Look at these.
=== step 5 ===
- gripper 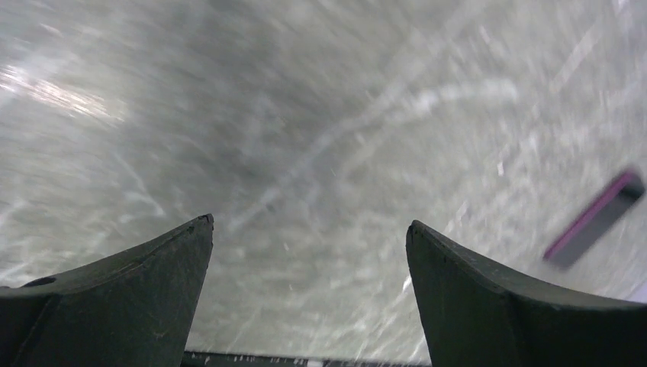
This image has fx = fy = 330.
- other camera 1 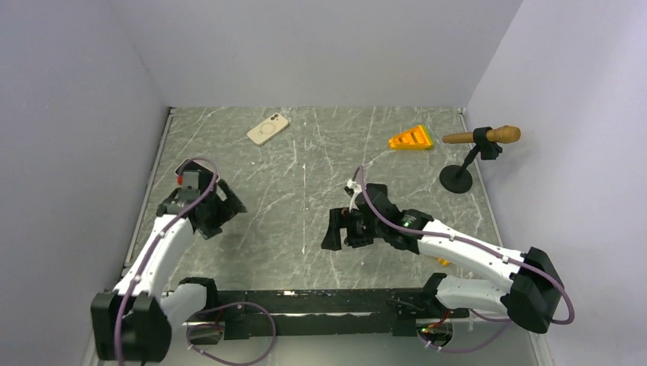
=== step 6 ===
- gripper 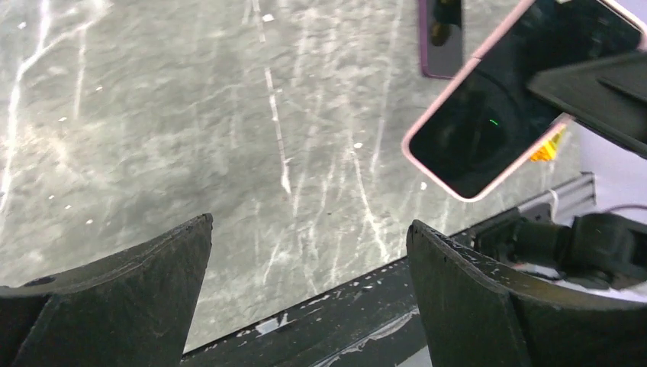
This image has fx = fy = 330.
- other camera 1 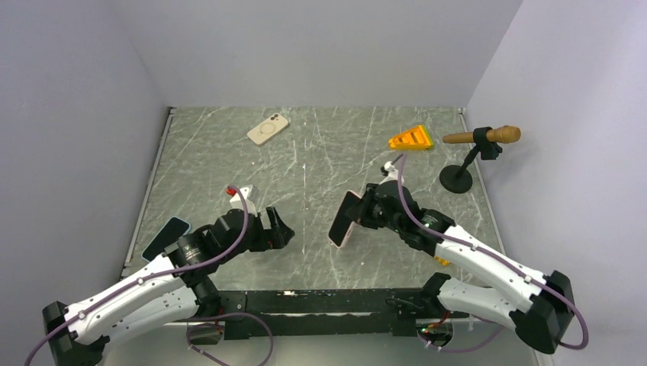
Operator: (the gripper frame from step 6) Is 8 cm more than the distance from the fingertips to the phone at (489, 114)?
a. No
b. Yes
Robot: a
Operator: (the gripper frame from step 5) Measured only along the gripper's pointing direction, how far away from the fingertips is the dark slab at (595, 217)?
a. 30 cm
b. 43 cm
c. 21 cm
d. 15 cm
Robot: d
